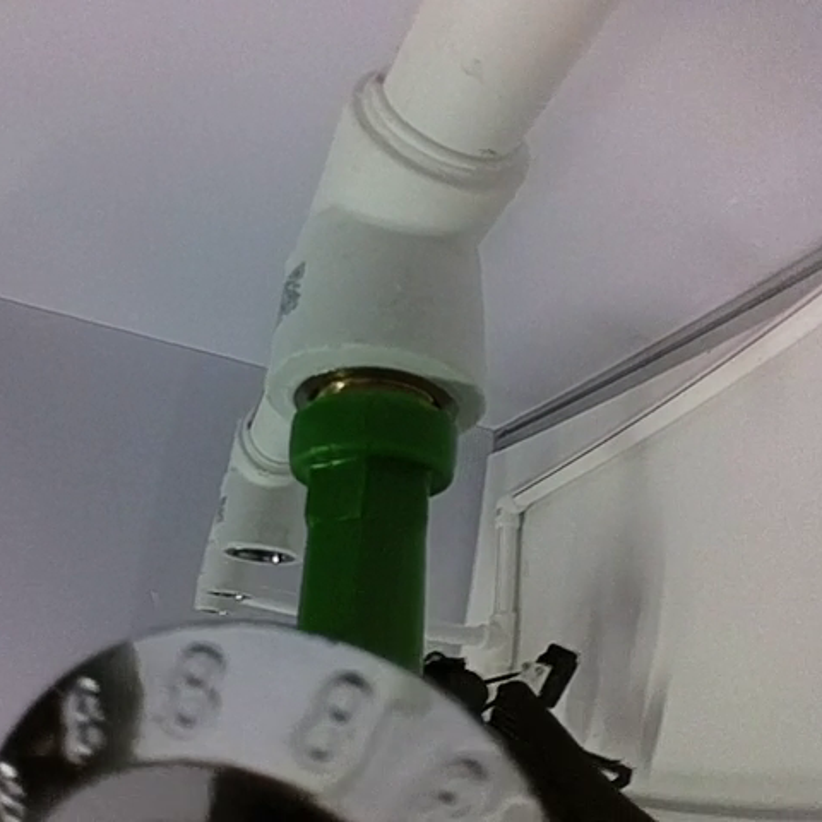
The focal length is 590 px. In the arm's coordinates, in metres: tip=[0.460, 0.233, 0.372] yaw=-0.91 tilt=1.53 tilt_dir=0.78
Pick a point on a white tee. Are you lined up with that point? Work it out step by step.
White tee: at (384, 290)
Where the gripper would land if lowered vertically: right of the picture
Gap right in the picture ≈ 0.058 m, ignoring height (the point only appears left of the landing spot because of the viewpoint)
Gap up in the picture ≈ 0.034 m
Picture right, in the arm's axes = (cos(yaw), sin(yaw)) = (cos(-0.91), sin(-0.91)) = (0.614, -0.790)
Picture up, in the arm's axes = (-sin(yaw), cos(yaw)) = (0.790, 0.614)
Move = gap right * picture right + gap up * picture up = 0.058 * (0.614, -0.790) + 0.034 * (0.790, 0.614) = (0.062, -0.025) m
Target = tip + move = (0.460, 0.233) + (0.062, -0.025) = (0.522, 0.208) m
Length of the move = sqrt(0.062^2 + (-0.025)^2) = 0.067 m
Lined up (within 0.02 m)? 0.067 >= 0.02, so no
